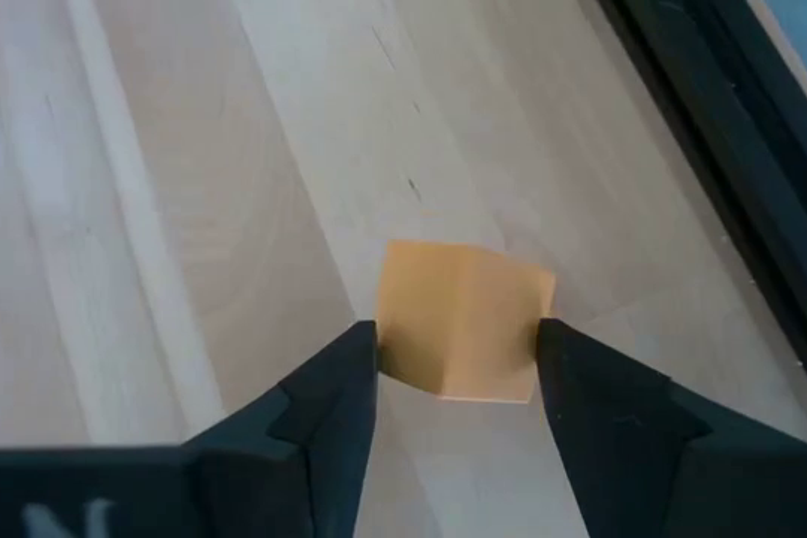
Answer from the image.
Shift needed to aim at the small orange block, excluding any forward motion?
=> left: 0.001 meters / up: 0.011 meters
